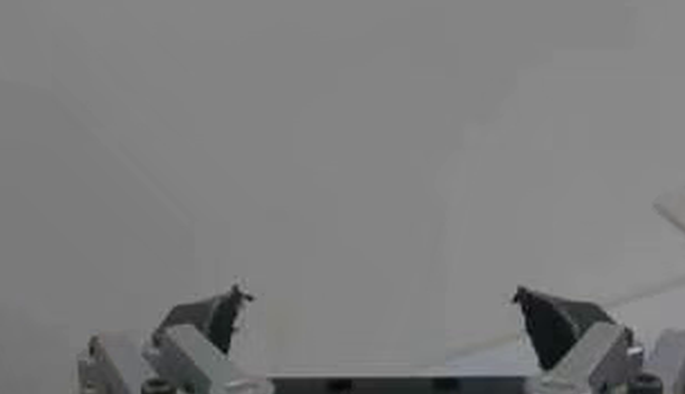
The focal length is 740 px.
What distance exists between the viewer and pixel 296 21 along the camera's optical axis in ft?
2.114

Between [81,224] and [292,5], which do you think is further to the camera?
[81,224]

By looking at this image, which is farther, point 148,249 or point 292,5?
point 148,249

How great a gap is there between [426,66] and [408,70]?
0.054ft

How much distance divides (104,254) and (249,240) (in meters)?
0.139

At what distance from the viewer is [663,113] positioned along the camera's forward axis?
0.668 m

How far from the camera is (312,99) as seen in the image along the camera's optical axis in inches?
26.14

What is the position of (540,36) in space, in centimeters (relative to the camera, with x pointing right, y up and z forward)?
(17.7, 14.3, 64.9)

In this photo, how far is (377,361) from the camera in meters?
0.738

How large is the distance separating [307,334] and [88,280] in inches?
8.53

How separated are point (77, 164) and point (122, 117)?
62 millimetres

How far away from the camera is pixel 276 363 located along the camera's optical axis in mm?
739

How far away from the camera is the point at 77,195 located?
688 mm

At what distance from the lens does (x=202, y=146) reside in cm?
67.5

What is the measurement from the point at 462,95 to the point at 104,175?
33.8cm

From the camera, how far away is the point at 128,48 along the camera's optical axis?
65.0cm

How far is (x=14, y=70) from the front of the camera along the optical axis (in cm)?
65.5

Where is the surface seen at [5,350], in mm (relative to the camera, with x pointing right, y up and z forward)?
(-330, -149, 732)

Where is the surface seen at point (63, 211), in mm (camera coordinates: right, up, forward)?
(-261, -13, 692)

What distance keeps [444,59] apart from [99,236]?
14.21 inches
